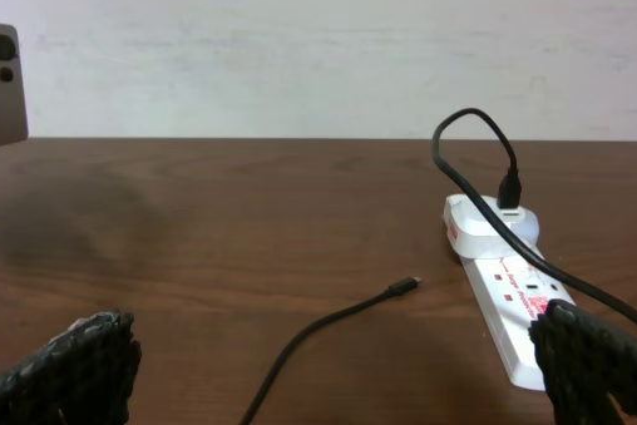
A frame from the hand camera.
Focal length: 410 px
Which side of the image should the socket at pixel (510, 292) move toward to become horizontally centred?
left
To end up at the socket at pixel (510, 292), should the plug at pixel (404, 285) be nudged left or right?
right
